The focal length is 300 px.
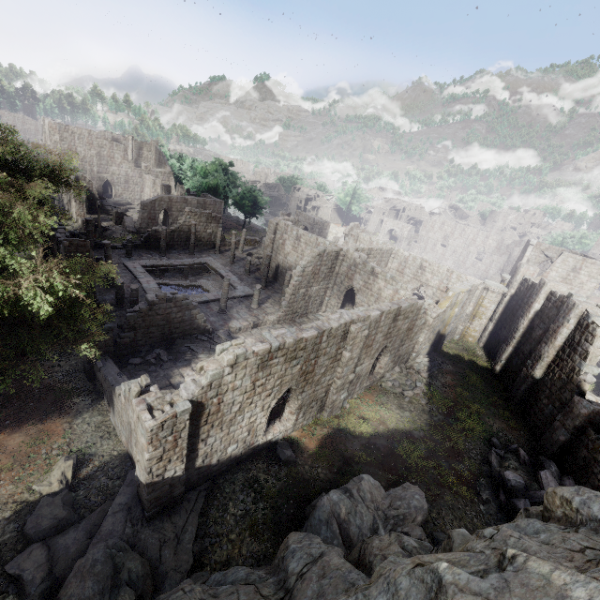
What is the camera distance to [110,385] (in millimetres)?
14617

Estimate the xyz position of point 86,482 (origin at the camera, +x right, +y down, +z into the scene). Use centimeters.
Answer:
(-871, 745, 1225)

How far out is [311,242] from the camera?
30609 millimetres

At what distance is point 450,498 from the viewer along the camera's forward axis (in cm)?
1409

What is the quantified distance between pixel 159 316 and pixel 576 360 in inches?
997

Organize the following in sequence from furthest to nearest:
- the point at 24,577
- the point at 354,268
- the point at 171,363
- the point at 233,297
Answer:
the point at 233,297, the point at 354,268, the point at 171,363, the point at 24,577

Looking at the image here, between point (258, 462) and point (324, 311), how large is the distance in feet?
58.4

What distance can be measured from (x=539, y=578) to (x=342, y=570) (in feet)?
15.0

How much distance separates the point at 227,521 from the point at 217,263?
27389 millimetres

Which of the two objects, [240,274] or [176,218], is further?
[176,218]

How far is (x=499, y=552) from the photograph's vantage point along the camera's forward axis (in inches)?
204

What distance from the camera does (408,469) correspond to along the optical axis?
1530 cm

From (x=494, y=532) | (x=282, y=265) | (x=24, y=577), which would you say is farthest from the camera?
(x=282, y=265)

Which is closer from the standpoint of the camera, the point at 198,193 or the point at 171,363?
the point at 171,363

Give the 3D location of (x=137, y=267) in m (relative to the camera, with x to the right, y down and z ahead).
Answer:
(-16.04, -3.19, 29.58)

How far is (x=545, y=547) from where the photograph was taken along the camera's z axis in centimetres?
540

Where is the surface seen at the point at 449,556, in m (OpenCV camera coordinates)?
(2.60, 4.46, 5.22)

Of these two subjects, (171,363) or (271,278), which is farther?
(271,278)

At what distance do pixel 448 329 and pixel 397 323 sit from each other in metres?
10.3

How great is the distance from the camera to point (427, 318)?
22.4 meters

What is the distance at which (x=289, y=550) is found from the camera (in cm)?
834

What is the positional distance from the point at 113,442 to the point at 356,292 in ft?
67.4

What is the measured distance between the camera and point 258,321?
2628cm
